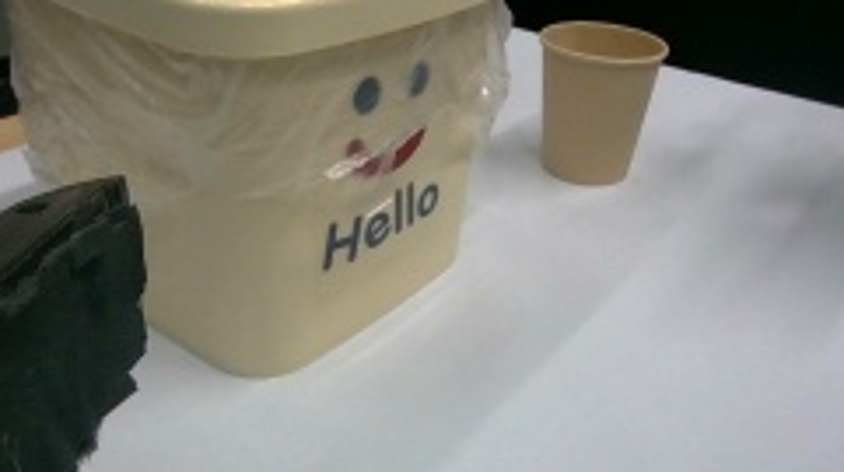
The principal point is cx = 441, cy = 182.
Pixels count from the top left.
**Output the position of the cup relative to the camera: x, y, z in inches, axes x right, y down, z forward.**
3.4, -1.0, 17.1

